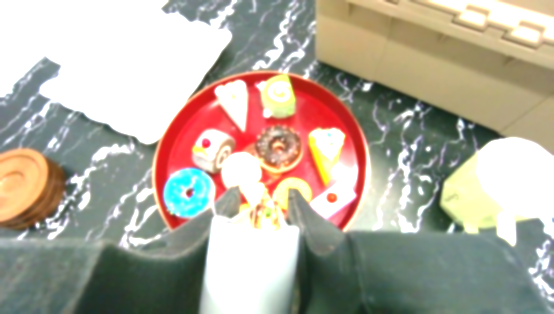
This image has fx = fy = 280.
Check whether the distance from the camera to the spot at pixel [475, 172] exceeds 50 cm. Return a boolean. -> False
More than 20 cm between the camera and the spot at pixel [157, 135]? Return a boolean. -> True
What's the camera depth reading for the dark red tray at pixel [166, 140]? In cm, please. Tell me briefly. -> 42.5 cm, roughly.
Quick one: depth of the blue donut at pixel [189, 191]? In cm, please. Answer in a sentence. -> The blue donut at pixel [189, 191] sits about 39.2 cm away.
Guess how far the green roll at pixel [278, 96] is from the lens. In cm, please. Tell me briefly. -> 42.5 cm.
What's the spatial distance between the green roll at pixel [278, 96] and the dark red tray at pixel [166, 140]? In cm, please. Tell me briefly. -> roughly 18.0 cm
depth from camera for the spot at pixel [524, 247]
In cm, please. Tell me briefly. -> Close to 35.6 cm.
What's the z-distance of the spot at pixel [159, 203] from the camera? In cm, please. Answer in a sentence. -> That's 37.6 cm.
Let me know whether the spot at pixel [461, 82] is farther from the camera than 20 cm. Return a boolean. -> True
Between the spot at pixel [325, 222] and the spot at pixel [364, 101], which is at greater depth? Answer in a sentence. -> It would be the spot at pixel [364, 101].
